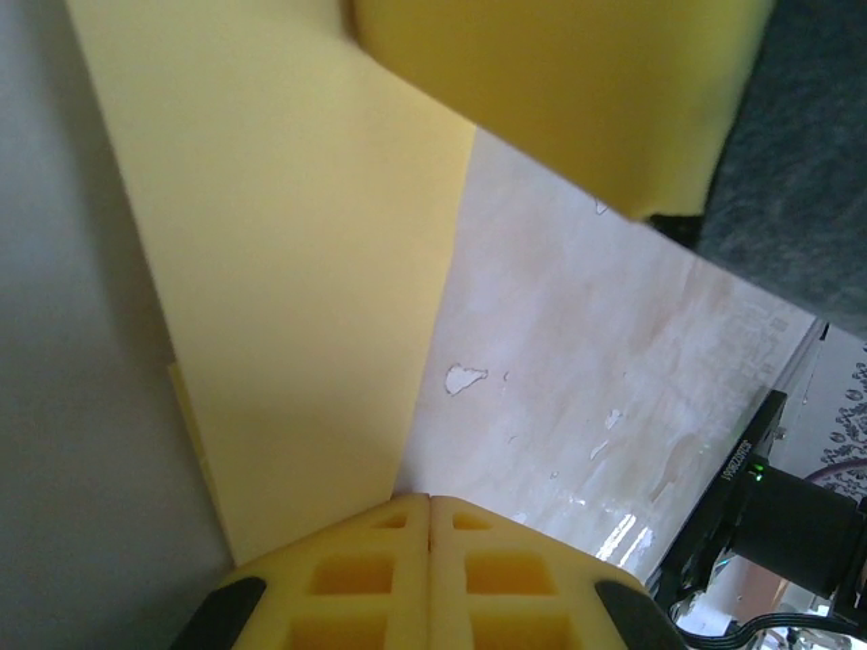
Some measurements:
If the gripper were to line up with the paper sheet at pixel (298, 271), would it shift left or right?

left

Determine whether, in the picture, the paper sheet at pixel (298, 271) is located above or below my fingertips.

above

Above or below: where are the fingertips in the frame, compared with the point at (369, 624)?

above

